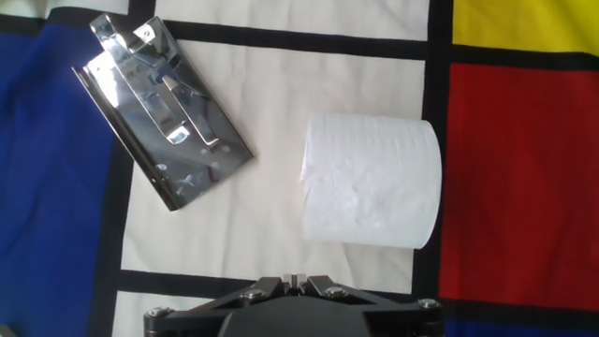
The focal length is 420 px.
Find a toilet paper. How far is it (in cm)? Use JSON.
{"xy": [371, 169], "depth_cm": 33.4}
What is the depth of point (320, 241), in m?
0.43
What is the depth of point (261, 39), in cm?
45.7
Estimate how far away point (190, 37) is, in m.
0.46
